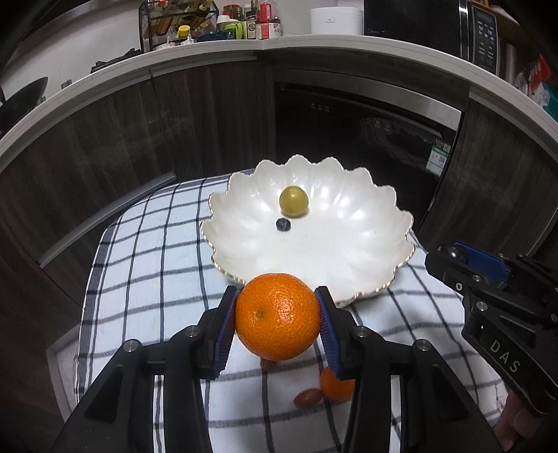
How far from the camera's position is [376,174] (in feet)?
1.794

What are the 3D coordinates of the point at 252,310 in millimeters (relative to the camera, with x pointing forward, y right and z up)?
(98, -11, -35)

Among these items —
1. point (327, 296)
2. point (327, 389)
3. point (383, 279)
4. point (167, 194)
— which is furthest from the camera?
point (167, 194)

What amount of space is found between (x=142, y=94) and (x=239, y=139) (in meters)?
0.397

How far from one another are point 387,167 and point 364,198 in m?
0.257

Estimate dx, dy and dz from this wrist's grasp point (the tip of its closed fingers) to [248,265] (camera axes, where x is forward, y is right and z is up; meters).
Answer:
(0.150, -0.035, -0.002)

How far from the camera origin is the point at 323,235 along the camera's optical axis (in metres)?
0.328

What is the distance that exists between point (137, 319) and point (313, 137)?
0.684 meters

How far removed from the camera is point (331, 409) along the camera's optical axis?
16.2cm

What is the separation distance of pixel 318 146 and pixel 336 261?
49.5 cm

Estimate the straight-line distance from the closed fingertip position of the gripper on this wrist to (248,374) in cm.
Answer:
13.4

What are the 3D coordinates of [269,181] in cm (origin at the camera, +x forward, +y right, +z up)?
(37.3, -1.1, 9.9)

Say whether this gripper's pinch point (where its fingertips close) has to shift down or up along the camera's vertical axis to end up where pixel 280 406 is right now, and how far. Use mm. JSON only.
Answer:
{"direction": "down", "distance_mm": 139}

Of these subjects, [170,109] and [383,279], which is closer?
[383,279]

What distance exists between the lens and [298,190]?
337 millimetres

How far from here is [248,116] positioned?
68.7 cm

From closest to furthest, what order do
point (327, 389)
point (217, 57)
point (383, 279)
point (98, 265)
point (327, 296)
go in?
1. point (327, 296)
2. point (327, 389)
3. point (383, 279)
4. point (98, 265)
5. point (217, 57)

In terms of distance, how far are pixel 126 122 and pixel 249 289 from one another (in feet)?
1.990

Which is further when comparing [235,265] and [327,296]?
[235,265]

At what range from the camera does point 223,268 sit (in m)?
0.218

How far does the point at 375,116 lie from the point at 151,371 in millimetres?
609

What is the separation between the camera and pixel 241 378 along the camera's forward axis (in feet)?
0.631

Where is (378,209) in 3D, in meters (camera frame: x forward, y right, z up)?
(0.318, 0.167, 0.046)

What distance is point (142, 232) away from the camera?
0.347 m

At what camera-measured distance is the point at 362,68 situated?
379 millimetres

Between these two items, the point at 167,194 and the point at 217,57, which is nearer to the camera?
the point at 167,194

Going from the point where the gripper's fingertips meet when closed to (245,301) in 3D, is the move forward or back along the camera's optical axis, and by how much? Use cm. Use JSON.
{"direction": "back", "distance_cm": 2.8}
